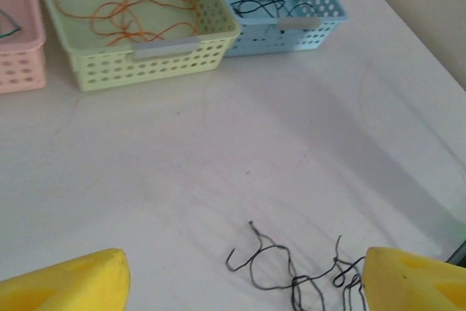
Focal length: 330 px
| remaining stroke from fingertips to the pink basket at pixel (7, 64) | 253 millimetres. |
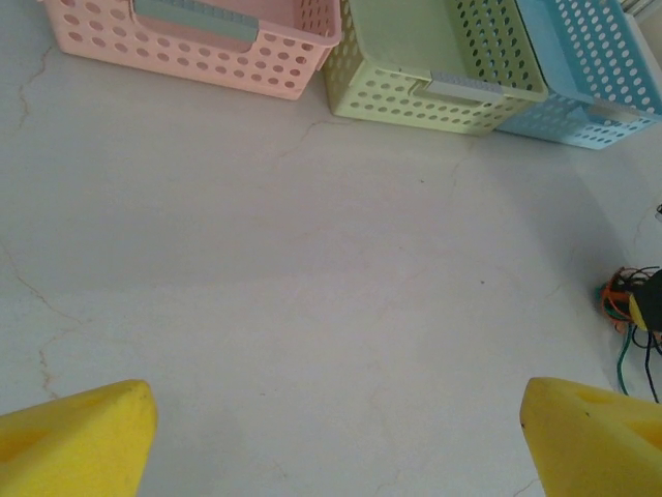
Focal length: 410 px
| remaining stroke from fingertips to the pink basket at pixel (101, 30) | 250 millimetres. |
